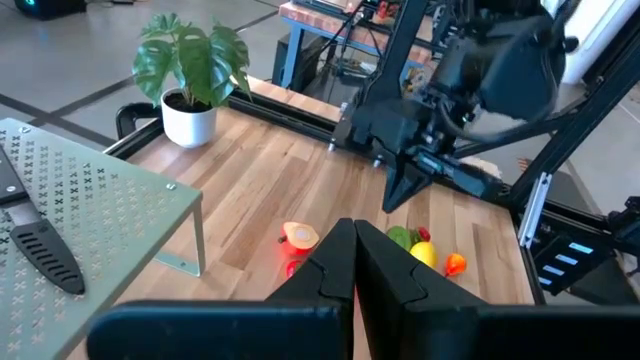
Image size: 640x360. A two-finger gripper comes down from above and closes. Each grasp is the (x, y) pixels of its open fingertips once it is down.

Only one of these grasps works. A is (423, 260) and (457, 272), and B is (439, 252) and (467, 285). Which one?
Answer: B

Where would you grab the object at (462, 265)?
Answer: [[438, 258], [466, 280]]

